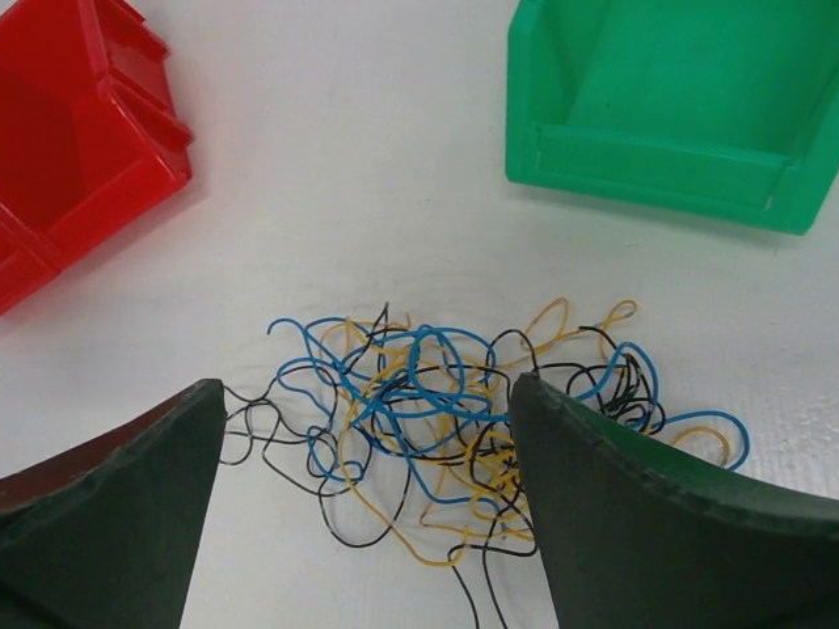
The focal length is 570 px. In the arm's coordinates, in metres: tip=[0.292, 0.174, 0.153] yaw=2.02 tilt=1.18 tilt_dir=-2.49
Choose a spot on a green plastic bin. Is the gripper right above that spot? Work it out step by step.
Green plastic bin: at (688, 101)
Going straight down, the gripper lands at: (495, 421)
Error right in the image ≈ 0.099 m
Error up in the image ≈ 0.143 m
Image right, in the arm's axes = (cos(yaw), sin(yaw)) = (cos(2.02), sin(2.02)) = (-0.434, 0.901)
Image up, in the arm's axes = (-sin(yaw), cos(yaw)) = (-0.901, -0.434)
Move = error right × image right + error up × image up = 0.099 × (-0.434, 0.901) + 0.143 × (-0.901, -0.434) = (-0.172, 0.027) m
Target = tip + move = (0.292, 0.174) + (-0.172, 0.027) = (0.120, 0.201) m
Length of the move = √((-0.172)² + 0.027²) = 0.174 m
Lined up (within 0.02 m)? 0.174 ≥ 0.02, so no
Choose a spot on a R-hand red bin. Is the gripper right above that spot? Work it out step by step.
R-hand red bin: at (53, 104)
Going straight down, the gripper lands at: (495, 421)
Error right in the image ≈ -0.340 m
Error up in the image ≈ 0.264 m
Image right, in the arm's axes = (cos(yaw), sin(yaw)) = (cos(2.02), sin(2.02)) = (-0.434, 0.901)
Image up, in the arm's axes = (-sin(yaw), cos(yaw)) = (-0.901, -0.434)
Move = error right × image right + error up × image up = -0.340 × (-0.434, 0.901) + 0.264 × (-0.901, -0.434) = (-0.090, -0.421) m
Target = tip + move = (0.292, 0.174) + (-0.090, -0.421) = (0.202, -0.247) m
Length of the move = √((-0.090)² + (-0.421)²) = 0.431 m
Lined up (within 0.02 m)? 0.431 ≥ 0.02, so no
